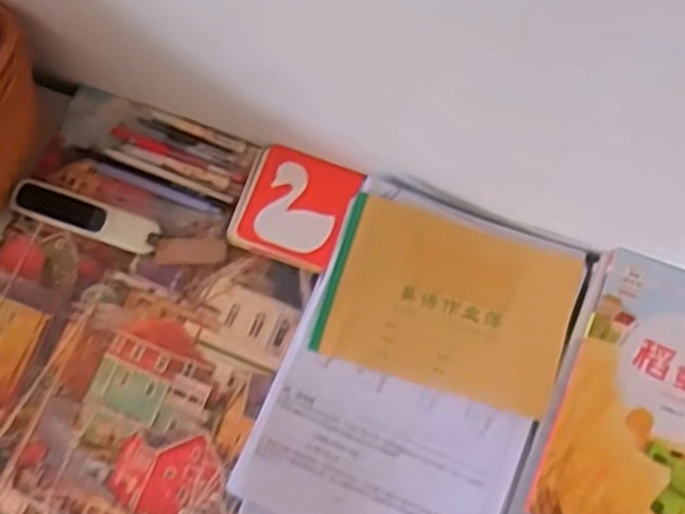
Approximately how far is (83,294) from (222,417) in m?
0.183

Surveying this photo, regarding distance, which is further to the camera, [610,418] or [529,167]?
[529,167]

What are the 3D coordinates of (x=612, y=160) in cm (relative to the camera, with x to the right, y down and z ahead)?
(32.4, -11.5, 92.1)

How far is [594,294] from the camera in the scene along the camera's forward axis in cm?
66.1

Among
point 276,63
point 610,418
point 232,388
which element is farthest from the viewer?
point 276,63

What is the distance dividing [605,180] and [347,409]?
0.470m

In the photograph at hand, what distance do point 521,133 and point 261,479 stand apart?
1.754 ft

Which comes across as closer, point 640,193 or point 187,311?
point 187,311

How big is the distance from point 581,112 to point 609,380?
0.407 meters

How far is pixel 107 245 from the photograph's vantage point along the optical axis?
0.743 meters

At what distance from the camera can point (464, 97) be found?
0.936 meters

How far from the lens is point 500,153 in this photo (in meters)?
0.952

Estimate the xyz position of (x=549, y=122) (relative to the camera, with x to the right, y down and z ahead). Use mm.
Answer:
(251, -163, 928)

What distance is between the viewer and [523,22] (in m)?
0.891

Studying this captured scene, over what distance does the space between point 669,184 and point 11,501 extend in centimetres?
76.9

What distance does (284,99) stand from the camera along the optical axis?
2.998 ft

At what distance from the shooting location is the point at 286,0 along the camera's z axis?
85.1 centimetres

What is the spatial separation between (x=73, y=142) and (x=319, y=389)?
361mm

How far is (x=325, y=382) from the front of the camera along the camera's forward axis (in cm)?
66.5

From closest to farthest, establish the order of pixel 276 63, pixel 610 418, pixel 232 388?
1. pixel 610 418
2. pixel 232 388
3. pixel 276 63

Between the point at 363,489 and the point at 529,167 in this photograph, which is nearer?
the point at 363,489

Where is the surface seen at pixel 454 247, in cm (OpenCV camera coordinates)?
(9.9, -0.8, 68.0)

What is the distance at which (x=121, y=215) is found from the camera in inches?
29.10
